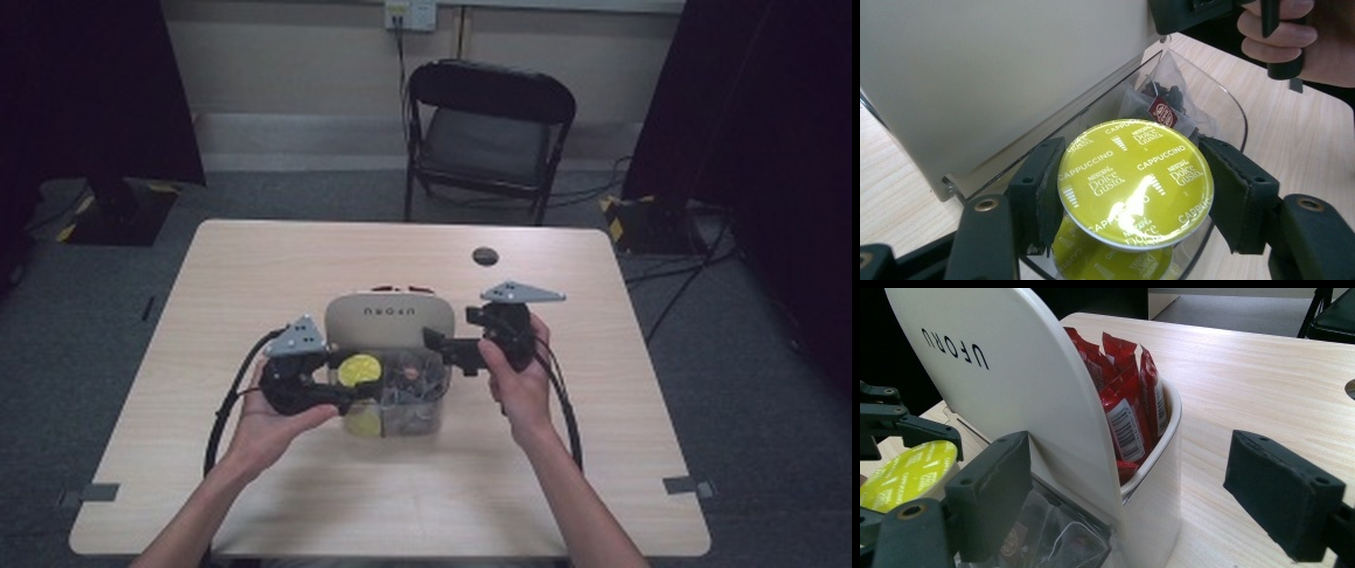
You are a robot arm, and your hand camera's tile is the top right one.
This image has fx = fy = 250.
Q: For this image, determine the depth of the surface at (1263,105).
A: Approximately 36.6cm.
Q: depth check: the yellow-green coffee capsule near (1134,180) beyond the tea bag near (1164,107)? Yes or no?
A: No.
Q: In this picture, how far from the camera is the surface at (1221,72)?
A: Approximately 41.2cm.
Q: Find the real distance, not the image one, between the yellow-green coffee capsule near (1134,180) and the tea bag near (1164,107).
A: Approximately 9.4cm.
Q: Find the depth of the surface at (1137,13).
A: Approximately 14.5cm.
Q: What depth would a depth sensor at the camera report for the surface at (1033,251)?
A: Approximately 6.8cm.
